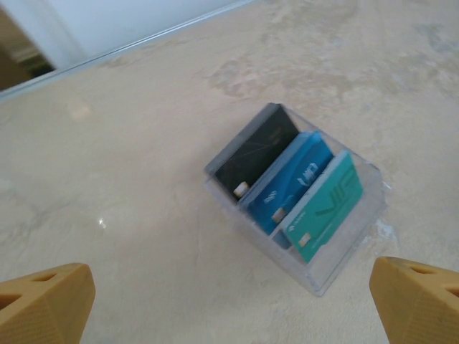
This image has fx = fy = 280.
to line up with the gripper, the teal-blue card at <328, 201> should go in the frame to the left.
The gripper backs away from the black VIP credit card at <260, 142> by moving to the left.
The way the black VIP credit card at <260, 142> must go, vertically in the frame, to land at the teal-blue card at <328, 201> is down.
